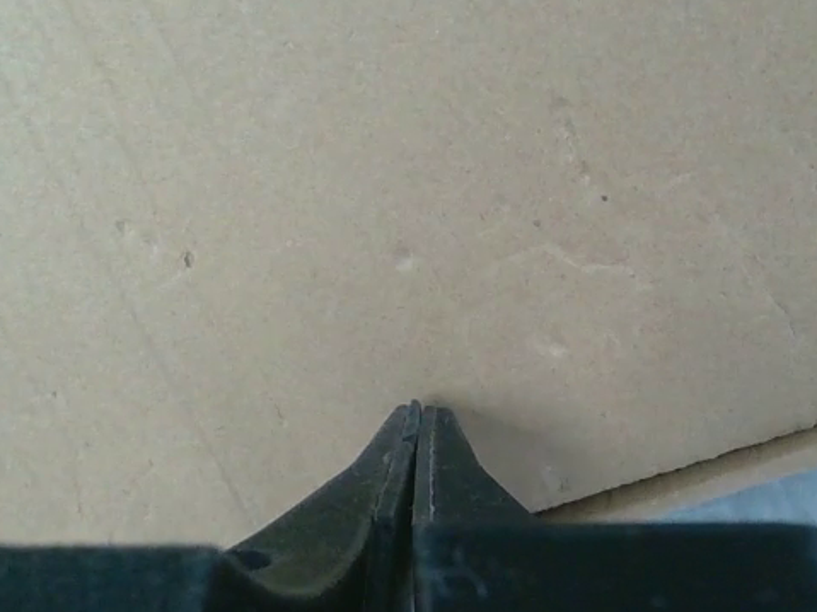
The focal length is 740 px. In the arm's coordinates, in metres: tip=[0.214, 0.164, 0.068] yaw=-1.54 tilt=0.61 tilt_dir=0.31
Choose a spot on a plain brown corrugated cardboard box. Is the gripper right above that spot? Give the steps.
Plain brown corrugated cardboard box: at (654, 190)
Spot straight below the gripper: (427, 418)
Gap right in the image ≈ 0.042 m
Gap up in the image ≈ 0.047 m
Image right, in the arm's axes = (cos(yaw), sin(yaw)) = (cos(-1.54), sin(-1.54)) = (0.031, -1.000)
Image up, in the arm's axes = (-sin(yaw), cos(yaw)) = (1.000, 0.031)
Move = gap right × image right + gap up × image up = 0.042 × (0.031, -1.000) + 0.047 × (1.000, 0.031) = (0.048, -0.041) m
Target = tip + move = (0.214, 0.164) + (0.048, -0.041) = (0.262, 0.123) m
Length of the move = √(0.048² + (-0.041)²) = 0.063 m
Lined up (within 0.02 m)? 0.063 ≥ 0.02, so no
